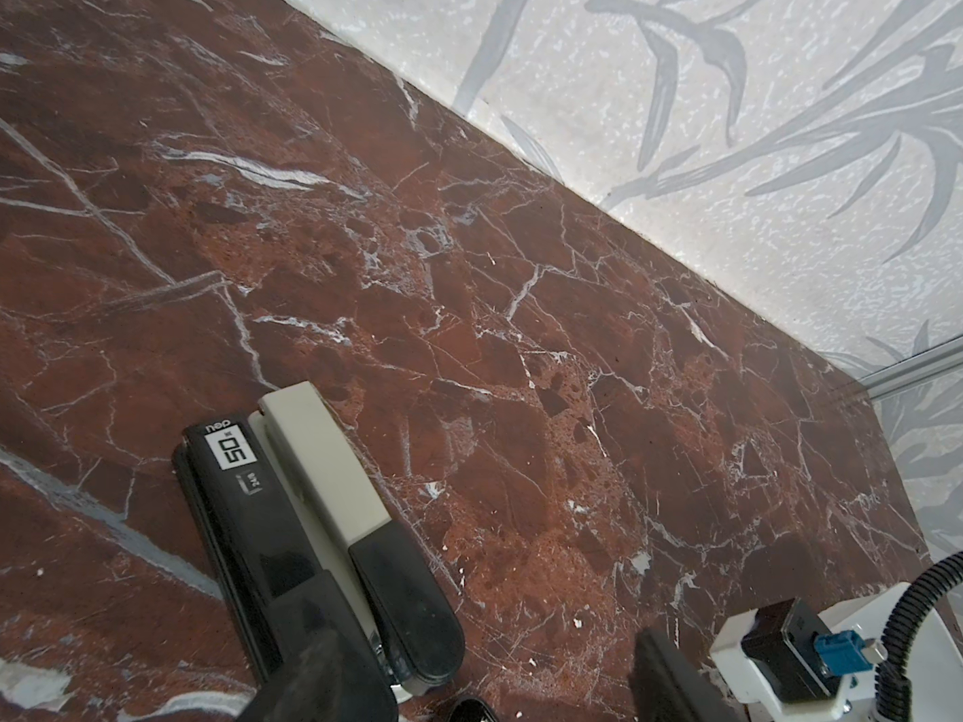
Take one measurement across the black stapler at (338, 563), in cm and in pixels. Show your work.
Real size: about 7.9 cm
Edge pixels: (235, 619), (404, 528)
Size in pixels = sqrt((404 - 235)^2 + (619 - 528)^2) = 192 px
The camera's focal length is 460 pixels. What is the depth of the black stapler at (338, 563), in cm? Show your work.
Distance from the camera = focal length * real size / size in pixels = 460 * 7.9 / 192 = 18.9 cm
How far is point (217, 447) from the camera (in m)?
0.20
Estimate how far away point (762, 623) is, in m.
0.22
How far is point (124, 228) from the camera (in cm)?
24.8
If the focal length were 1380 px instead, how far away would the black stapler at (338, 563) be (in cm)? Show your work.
Distance from the camera = focal length * real size / size in pixels = 1380 * 7.9 / 192 = 56.8 cm
